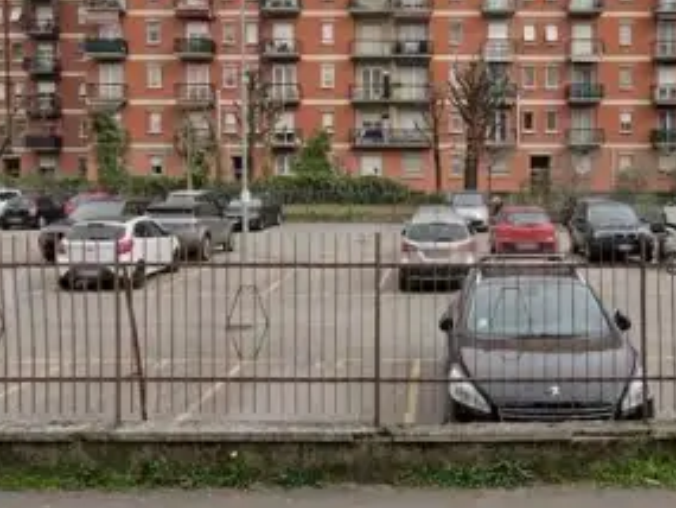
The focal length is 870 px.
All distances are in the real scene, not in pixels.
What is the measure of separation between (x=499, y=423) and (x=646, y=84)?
178ft

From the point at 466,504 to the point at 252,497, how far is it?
4.56 ft

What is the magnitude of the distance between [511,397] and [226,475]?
2.12 metres

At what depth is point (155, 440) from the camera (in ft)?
20.2

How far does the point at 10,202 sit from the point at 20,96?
29782mm

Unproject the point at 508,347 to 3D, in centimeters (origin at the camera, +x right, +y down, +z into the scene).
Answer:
(140, 76, 704)

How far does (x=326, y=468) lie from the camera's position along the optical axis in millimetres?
6056

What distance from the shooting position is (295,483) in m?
6.04

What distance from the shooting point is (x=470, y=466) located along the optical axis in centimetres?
601

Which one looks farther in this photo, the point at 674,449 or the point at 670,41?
the point at 670,41

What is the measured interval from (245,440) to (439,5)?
53.3 meters

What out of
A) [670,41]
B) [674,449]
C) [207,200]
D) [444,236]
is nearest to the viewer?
[674,449]

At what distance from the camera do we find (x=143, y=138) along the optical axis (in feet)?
191

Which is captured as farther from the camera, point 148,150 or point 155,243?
point 148,150

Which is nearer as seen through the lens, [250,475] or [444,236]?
[250,475]

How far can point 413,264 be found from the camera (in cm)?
618

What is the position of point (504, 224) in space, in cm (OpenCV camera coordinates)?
(449, -81, 2298)

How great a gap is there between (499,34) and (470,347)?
51961 mm

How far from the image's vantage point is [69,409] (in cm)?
827

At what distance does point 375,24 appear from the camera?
56.6 meters

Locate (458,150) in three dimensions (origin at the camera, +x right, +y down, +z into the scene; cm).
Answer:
(813, -691, 5697)

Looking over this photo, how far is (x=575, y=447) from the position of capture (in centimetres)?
595

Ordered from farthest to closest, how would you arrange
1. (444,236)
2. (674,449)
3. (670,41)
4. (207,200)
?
(670,41) → (207,200) → (444,236) → (674,449)
